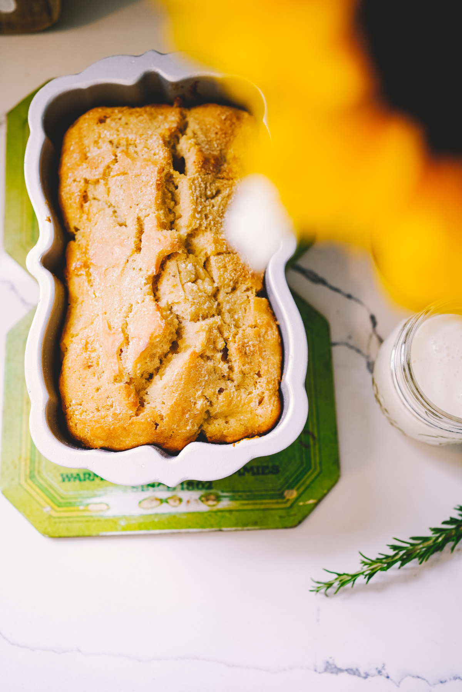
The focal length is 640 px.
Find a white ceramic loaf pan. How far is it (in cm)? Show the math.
Pixel: (52, 300)
Edges: (93, 64), (173, 483)
Apparent span = sqrt((173 - 93)^2 + (483 - 64)^2) = 427 px
True span ≈ 25.3 cm
Distance from the camera = focal length * true span / apparent span = 640 * 25.3 / 427 = 37.9 cm
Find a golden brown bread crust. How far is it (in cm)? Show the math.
Pixel: (161, 284)
Edges: (142, 107), (178, 448)
Apparent span = sqrt((178 - 142)^2 + (448 - 107)^2) = 343 px
True span ≈ 20.2 cm
Distance from the camera = focal length * true span / apparent span = 640 * 20.2 / 343 = 37.7 cm
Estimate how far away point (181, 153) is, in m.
0.394
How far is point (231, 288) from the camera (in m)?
0.386
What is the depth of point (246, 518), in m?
0.443
